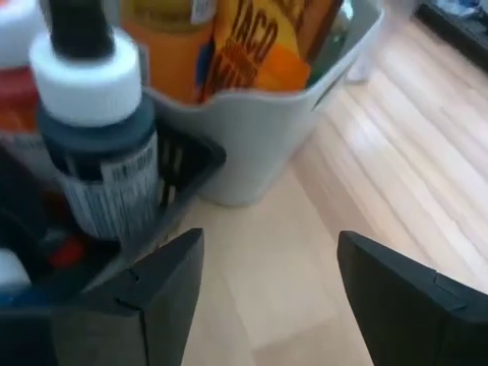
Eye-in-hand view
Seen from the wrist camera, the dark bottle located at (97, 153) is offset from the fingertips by 53 millimetres to the left.
